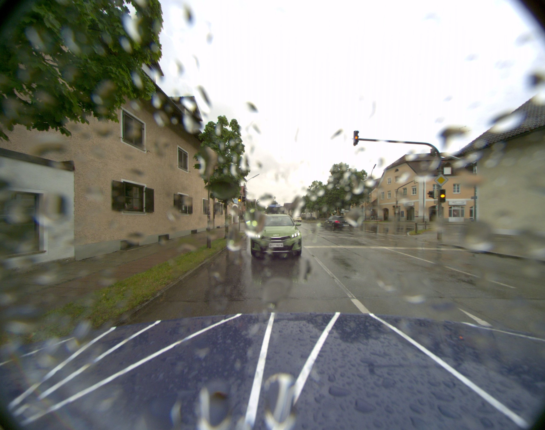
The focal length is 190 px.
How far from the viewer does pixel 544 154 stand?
34.9 feet

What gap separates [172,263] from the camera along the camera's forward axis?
20.6 ft

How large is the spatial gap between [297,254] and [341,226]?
1034 cm

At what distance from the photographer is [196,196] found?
1415cm

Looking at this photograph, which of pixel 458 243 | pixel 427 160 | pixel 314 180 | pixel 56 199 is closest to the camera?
pixel 56 199

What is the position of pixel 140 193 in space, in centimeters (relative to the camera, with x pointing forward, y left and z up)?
(877, 612, 110)

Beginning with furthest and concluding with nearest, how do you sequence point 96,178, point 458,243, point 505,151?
point 505,151, point 458,243, point 96,178

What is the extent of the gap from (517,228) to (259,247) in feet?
54.2

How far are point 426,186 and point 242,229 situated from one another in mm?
32582

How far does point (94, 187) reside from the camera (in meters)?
6.52

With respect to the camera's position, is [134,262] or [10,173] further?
[134,262]

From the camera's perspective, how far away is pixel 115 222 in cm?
735

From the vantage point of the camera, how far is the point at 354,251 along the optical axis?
8263mm

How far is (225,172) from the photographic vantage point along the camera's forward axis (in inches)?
439

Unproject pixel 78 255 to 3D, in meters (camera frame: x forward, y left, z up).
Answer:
(6.02, 6.13, -1.20)

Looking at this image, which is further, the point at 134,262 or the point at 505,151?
the point at 505,151

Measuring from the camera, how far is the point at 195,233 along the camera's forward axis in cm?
1400

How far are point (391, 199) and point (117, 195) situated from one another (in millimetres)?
45591

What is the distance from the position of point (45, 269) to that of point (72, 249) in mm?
798

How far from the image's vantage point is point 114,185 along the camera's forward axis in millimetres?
7157

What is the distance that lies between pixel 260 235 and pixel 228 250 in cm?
292

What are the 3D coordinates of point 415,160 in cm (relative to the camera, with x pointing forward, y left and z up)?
(3584, -2659, 1069)

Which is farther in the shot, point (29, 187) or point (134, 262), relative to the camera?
point (134, 262)
